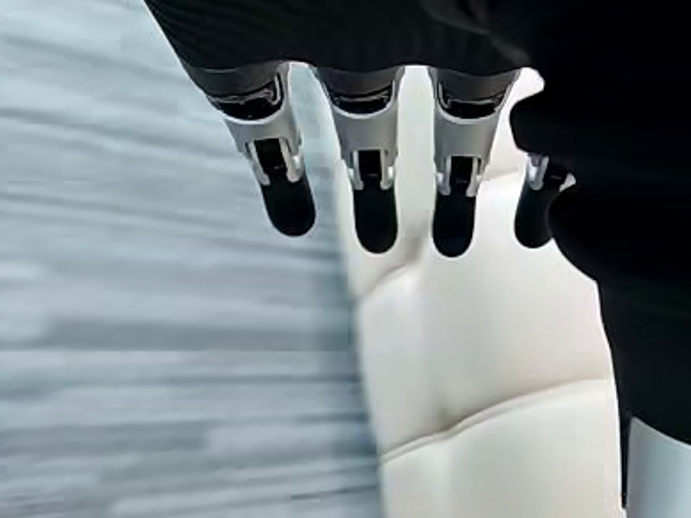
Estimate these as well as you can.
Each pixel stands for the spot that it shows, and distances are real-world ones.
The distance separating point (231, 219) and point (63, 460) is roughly thirty-nine centimetres.
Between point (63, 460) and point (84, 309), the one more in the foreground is point (63, 460).
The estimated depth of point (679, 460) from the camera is six centimetres.
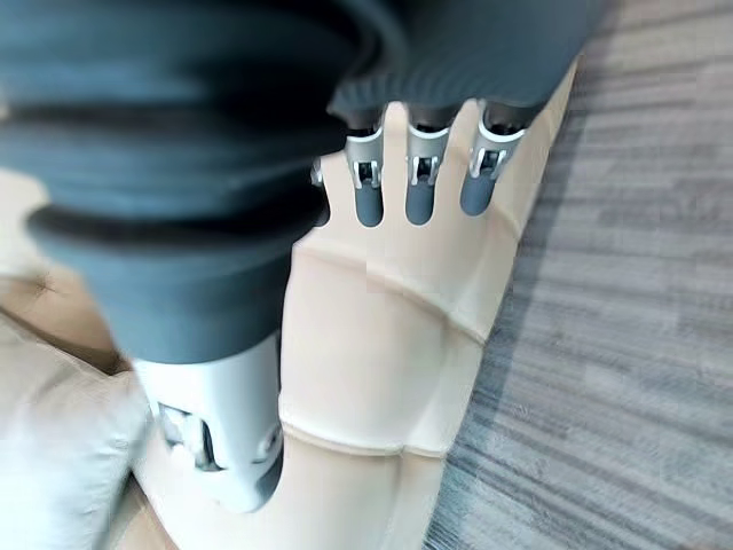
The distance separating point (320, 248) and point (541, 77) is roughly thirty-seven centimetres.
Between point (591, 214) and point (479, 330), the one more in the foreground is point (479, 330).
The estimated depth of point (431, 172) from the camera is sixteen centimetres.
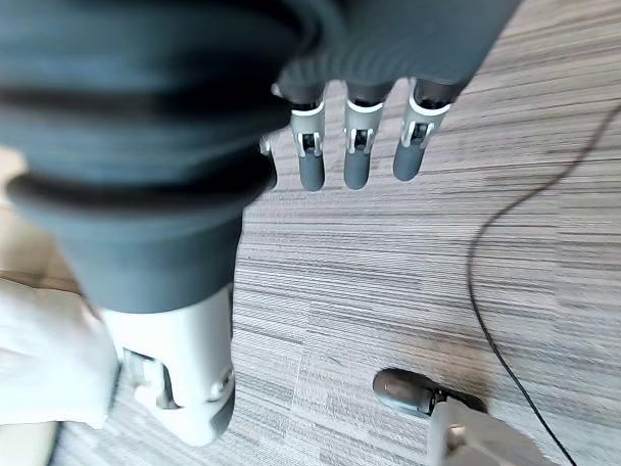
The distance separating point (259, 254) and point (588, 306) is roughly sixty-five centimetres.
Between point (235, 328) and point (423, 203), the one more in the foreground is point (423, 203).
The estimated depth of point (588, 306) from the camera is fifty-one centimetres.
